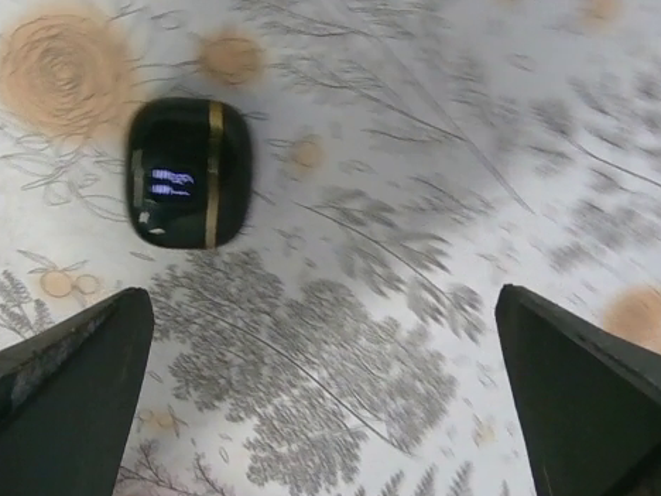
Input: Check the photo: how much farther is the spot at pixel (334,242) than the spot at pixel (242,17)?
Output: Approximately 0.042 meters.
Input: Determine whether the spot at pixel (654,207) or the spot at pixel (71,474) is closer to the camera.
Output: The spot at pixel (71,474).
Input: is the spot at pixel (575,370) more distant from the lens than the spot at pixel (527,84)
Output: No.
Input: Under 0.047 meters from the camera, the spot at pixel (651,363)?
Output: No.
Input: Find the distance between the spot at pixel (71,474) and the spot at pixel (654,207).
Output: Approximately 0.269 meters.
